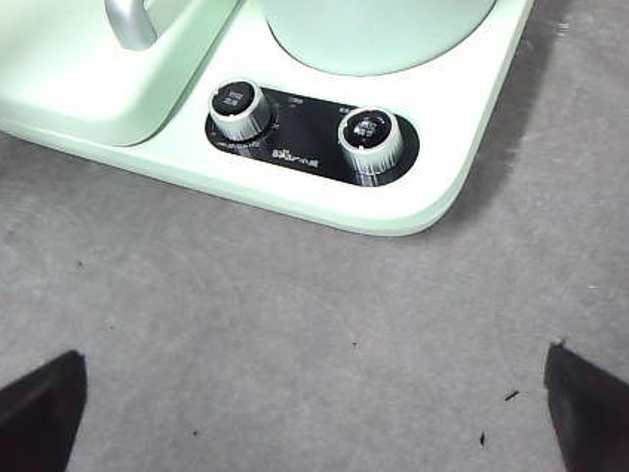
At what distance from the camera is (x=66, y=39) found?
1.400 feet

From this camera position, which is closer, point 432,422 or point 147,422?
point 432,422

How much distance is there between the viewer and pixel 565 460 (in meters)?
0.115

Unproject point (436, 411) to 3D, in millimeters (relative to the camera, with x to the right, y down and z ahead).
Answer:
(64, 92, 353)

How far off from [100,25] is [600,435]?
404 millimetres

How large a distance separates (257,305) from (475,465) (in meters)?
0.152

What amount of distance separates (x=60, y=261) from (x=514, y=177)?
30.3 centimetres

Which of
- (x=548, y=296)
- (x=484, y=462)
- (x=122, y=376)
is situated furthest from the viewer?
(x=122, y=376)

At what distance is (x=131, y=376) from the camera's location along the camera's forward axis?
0.404 meters

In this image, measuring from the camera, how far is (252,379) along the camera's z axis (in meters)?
0.385

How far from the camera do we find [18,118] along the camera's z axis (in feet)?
1.431

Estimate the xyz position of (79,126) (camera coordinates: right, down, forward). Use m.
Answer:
(-0.144, -0.067, 0.409)

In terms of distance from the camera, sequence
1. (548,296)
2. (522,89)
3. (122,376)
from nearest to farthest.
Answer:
(548,296) < (122,376) < (522,89)

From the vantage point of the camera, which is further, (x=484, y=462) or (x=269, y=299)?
(x=269, y=299)

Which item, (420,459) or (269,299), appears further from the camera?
(269,299)

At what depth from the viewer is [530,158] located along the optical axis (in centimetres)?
41.0

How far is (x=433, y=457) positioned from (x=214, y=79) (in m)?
0.259

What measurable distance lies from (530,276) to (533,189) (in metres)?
0.057

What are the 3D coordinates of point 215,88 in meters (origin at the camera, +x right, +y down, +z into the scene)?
(-0.059, -0.088, 0.397)

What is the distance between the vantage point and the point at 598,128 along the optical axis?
1.340ft

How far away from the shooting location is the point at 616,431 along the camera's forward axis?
0.320 ft

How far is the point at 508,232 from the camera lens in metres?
0.391

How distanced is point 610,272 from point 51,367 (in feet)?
1.066
